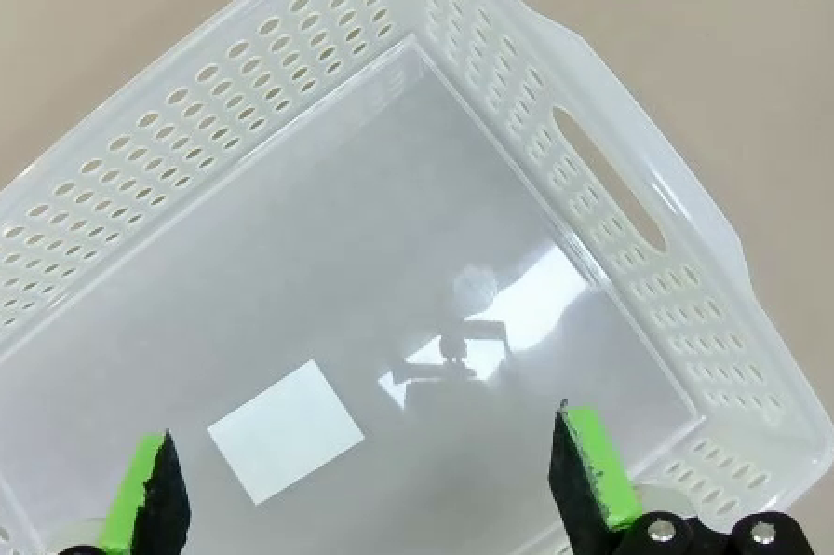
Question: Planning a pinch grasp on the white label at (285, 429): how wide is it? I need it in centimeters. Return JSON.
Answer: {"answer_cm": 3.5}

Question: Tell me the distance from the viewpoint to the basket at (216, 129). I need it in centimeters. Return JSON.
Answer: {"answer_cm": 23.1}

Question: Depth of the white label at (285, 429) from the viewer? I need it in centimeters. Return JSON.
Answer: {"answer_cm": 24.2}

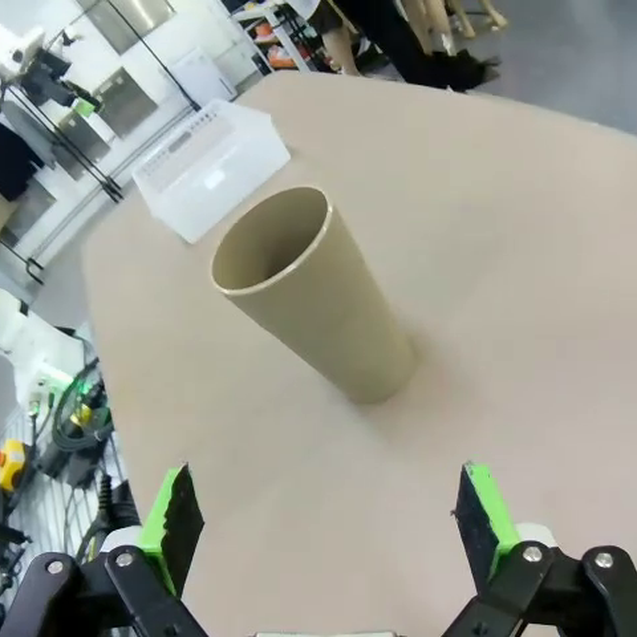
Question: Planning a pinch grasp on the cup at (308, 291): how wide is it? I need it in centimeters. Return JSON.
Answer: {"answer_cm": 7.1}

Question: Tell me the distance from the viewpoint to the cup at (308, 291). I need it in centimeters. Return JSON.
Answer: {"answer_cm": 25.9}

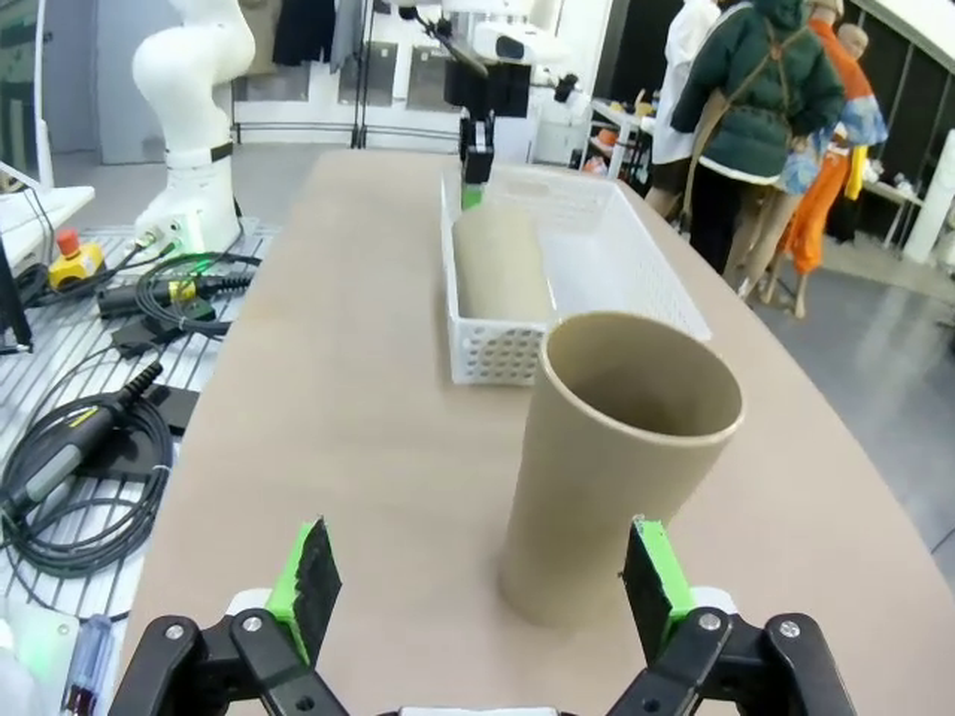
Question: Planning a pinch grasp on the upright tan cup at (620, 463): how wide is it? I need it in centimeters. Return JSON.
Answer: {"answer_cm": 7.2}

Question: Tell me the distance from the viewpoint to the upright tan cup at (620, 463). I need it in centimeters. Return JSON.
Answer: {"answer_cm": 18.3}

